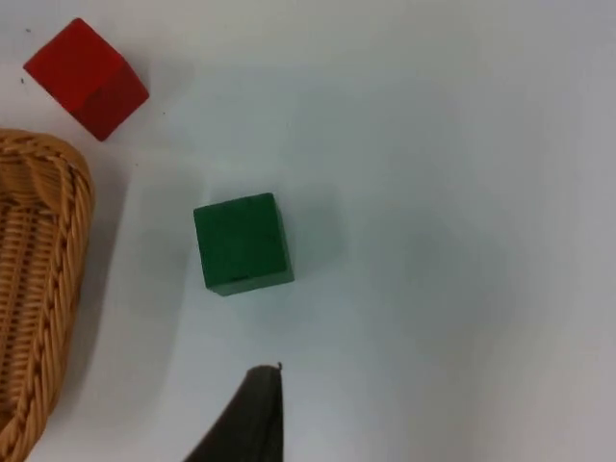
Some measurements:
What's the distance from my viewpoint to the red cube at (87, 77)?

About 36.8 cm.

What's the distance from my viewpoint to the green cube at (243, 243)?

About 34.3 cm.

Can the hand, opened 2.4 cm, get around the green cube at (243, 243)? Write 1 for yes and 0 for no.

0

